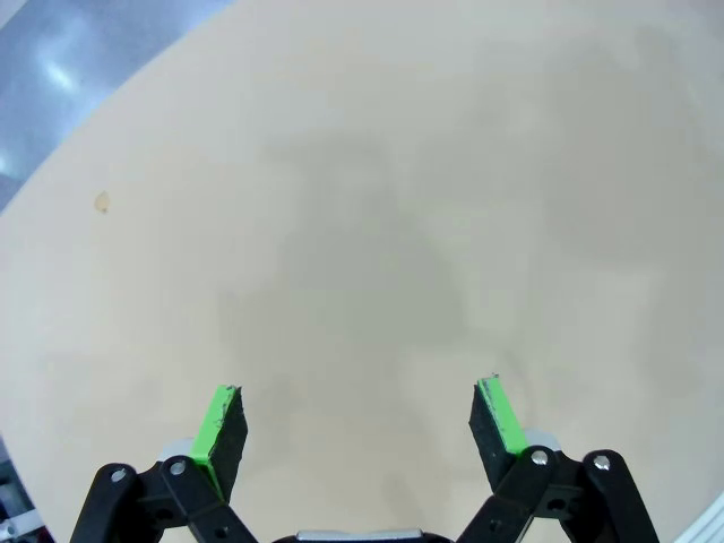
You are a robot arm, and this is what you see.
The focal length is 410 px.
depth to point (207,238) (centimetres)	27.4
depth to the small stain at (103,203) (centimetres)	28.9
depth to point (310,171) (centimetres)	27.3
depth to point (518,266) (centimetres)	25.1
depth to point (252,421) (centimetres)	25.6
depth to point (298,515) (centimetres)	24.5
